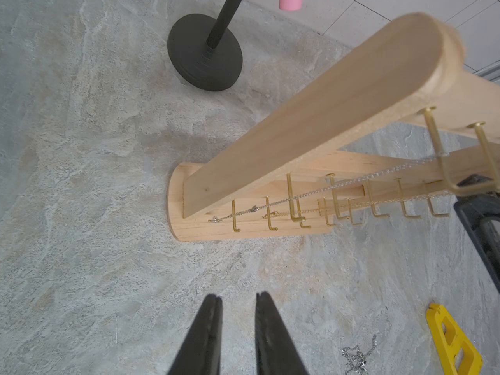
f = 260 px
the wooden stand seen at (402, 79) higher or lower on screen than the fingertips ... higher
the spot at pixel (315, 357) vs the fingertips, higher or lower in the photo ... lower
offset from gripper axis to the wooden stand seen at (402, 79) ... 50 mm right and 71 mm up
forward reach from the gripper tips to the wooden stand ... 19 mm
